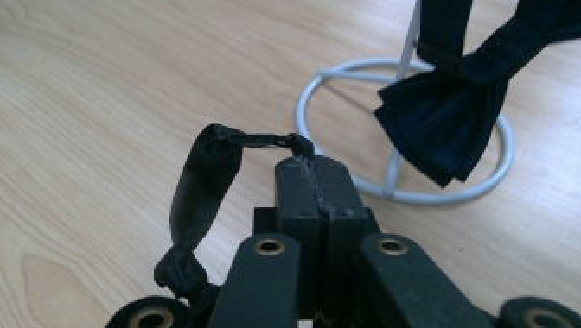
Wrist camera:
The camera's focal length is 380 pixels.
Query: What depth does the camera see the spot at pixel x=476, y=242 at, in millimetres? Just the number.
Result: 191
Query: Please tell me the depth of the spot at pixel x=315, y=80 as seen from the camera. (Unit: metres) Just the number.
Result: 0.271
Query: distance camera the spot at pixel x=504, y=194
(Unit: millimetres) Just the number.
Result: 213
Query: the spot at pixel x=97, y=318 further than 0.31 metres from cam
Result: no
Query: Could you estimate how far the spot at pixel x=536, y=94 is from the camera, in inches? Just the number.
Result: 10.9
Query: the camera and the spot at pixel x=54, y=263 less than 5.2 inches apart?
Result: no
